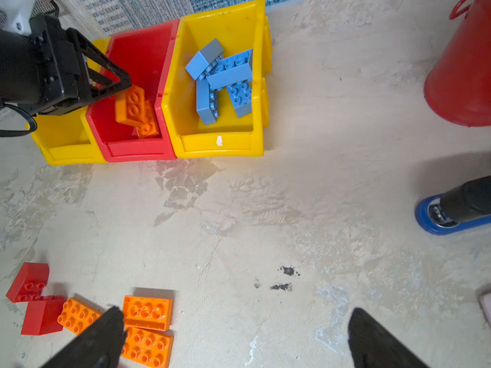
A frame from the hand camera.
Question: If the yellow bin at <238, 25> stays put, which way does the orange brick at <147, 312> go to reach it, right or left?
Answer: right

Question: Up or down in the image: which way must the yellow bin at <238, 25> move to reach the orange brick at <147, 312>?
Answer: down

